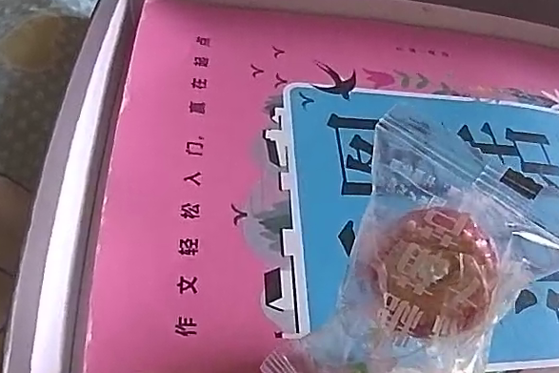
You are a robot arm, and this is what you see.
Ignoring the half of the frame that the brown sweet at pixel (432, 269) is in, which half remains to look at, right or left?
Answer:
left
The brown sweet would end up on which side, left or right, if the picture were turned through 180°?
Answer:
left
